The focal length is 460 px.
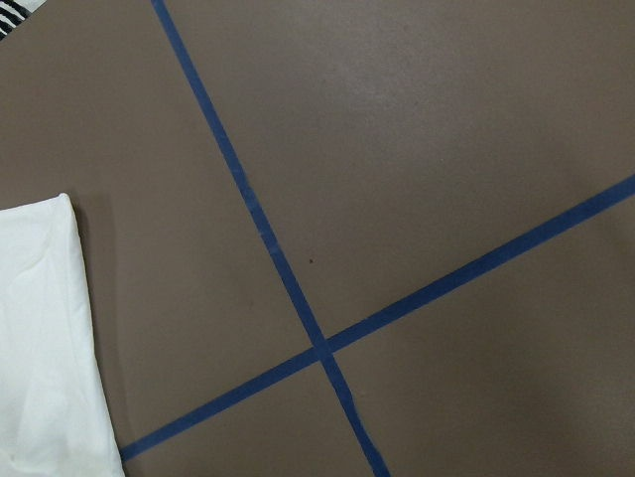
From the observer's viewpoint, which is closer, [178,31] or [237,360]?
[237,360]

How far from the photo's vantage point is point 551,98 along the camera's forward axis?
0.283 meters

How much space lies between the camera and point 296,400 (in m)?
0.315

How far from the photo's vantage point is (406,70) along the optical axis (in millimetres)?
314

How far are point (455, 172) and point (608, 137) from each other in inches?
3.49

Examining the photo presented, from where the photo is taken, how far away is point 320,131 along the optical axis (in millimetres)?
330

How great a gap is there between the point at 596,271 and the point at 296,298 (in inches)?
7.39

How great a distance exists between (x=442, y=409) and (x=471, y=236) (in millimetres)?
110

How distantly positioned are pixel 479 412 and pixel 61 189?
37.8 cm

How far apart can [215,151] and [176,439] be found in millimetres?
219

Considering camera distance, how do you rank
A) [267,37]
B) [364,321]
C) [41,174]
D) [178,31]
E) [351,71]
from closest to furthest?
[364,321], [351,71], [267,37], [178,31], [41,174]

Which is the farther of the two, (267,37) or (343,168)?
(267,37)

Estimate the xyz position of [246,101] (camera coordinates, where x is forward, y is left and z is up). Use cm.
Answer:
(35.2, 5.5, 10.3)

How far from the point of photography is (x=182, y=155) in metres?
0.365

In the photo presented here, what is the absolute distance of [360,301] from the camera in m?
0.308

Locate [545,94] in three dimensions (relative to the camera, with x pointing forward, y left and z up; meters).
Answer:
(0.285, -0.141, 0.088)

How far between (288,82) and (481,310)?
0.210 metres

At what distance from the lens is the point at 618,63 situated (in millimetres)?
273

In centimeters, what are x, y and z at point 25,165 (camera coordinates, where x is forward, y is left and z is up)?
(41.9, 26.9, 6.6)

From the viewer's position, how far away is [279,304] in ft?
1.070

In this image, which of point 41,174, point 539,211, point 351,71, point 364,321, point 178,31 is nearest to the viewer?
point 539,211

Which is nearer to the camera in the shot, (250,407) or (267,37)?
(250,407)

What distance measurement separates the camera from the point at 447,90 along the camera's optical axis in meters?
0.304
